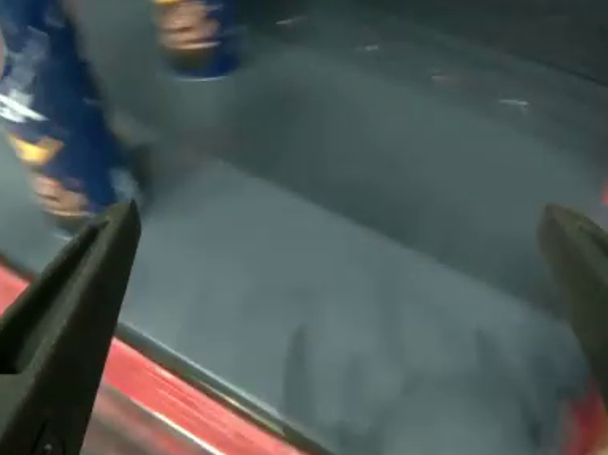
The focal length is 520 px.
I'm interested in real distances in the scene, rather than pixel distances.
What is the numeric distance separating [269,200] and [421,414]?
6.63 inches

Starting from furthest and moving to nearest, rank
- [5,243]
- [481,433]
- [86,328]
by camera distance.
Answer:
[5,243], [481,433], [86,328]

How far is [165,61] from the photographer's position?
431 mm

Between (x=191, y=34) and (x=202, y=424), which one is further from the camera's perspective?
(x=191, y=34)

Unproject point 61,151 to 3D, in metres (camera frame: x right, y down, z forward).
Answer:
(-0.128, -0.040, 0.273)

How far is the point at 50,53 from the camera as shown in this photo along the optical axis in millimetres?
233

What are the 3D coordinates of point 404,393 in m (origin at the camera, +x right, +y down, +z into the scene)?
(0.056, 0.094, 0.292)

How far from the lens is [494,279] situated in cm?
32.9

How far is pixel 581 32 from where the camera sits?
1.337 ft

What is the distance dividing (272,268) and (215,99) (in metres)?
0.156

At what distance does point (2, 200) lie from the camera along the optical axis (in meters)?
0.359

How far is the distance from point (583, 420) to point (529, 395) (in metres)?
0.031

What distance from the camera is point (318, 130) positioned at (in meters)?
0.392

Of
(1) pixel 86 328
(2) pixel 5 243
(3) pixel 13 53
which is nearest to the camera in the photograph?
(1) pixel 86 328

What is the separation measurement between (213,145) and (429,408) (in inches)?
9.19

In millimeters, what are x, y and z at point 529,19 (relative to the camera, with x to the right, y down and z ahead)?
(181, -167, 416)

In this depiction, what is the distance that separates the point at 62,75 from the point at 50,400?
208 mm

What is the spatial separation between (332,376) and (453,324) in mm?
81

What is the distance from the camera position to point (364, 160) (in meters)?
0.378

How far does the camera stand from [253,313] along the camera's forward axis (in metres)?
0.318

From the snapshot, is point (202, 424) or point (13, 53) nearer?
point (13, 53)

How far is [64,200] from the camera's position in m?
0.304
